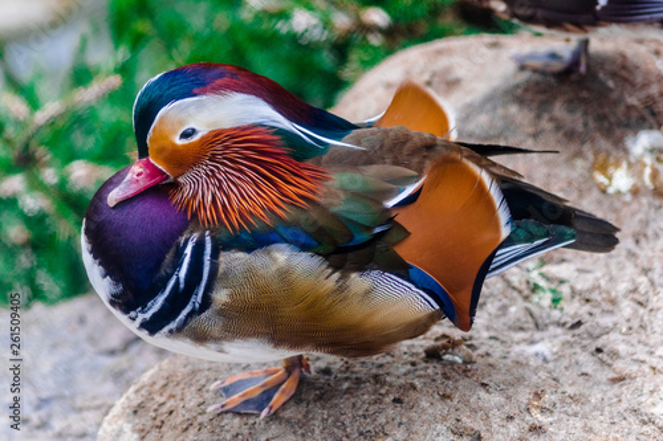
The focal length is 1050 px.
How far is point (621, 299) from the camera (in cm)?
82.3
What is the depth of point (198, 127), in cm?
61.7
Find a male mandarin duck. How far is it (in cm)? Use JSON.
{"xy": [305, 227], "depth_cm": 62.4}
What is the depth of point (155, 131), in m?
0.62
